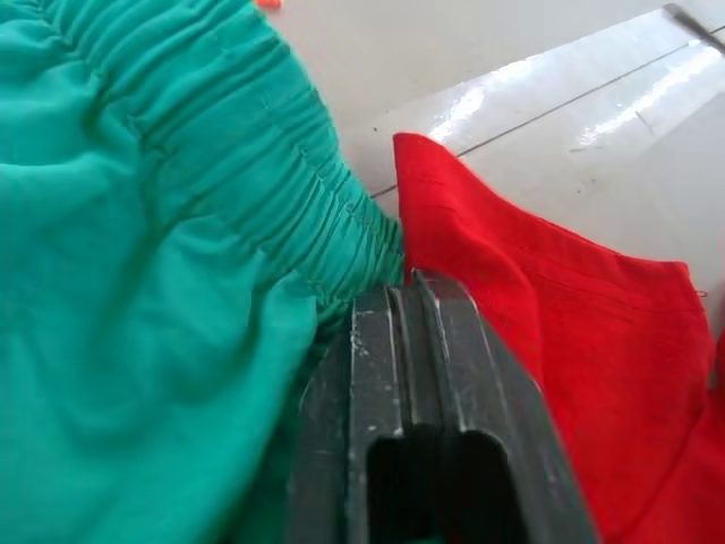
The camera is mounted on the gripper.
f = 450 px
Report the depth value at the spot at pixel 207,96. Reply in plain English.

The spot at pixel 207,96 sits about 7.9 cm away.

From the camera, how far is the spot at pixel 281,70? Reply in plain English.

Somewhere near 8.3 cm.

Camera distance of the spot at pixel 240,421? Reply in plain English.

Estimated at 7.1 cm.

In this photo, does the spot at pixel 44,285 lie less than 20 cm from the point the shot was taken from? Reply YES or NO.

YES

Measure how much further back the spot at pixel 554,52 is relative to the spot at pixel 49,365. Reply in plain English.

Approximately 11.2 cm.

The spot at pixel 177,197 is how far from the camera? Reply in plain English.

Maybe 8.1 cm.

